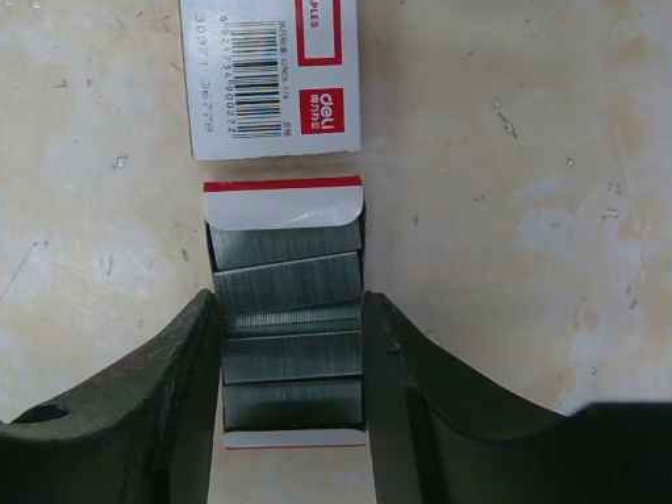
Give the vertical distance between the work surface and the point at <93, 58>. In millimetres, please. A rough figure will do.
about 0 millimetres
